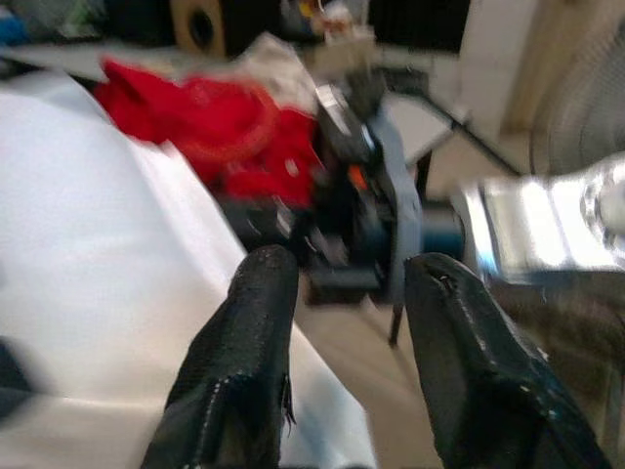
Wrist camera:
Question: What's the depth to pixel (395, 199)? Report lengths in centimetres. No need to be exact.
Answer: 18

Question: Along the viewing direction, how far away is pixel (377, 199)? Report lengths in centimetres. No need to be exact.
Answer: 19

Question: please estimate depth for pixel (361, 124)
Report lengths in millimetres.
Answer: 188

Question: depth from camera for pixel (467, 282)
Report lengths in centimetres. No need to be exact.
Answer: 8

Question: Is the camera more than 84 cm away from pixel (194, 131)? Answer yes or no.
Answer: no

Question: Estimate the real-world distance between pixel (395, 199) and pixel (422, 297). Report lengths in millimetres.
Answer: 100

